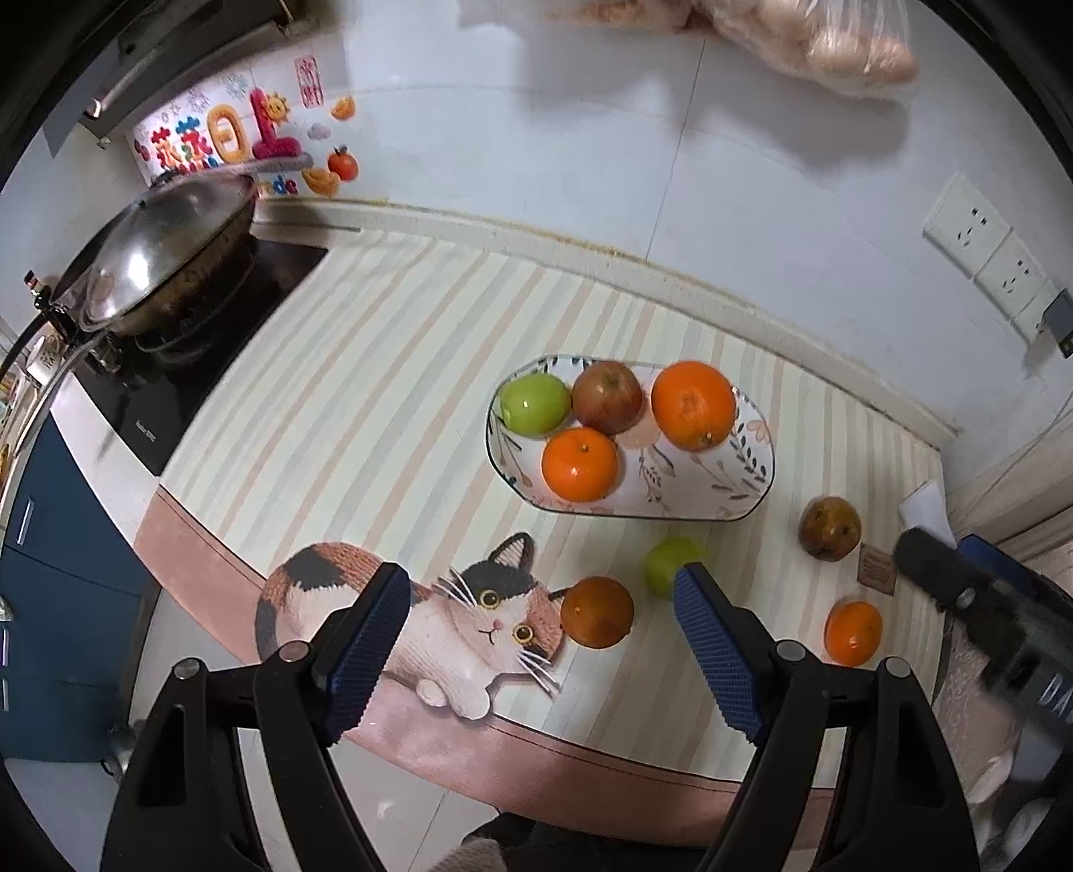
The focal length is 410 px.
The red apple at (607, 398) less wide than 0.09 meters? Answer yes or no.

Yes

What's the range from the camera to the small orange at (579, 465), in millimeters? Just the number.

316

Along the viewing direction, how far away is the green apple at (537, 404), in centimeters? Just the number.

33.6

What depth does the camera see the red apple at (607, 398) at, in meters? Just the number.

0.334

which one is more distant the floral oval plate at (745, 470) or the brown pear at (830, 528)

floral oval plate

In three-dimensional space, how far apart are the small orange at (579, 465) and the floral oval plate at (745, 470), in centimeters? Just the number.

17.9

